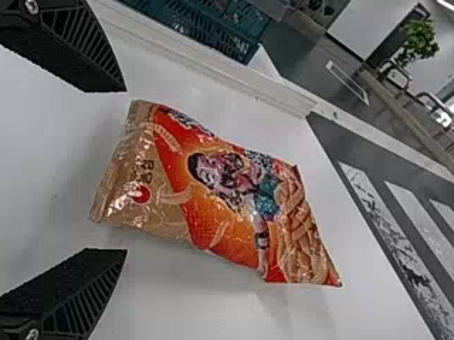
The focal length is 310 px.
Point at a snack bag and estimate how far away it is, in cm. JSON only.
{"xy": [199, 190], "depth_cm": 24.1}
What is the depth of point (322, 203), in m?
0.46
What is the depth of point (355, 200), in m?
2.41
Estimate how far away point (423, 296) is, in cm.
198.9
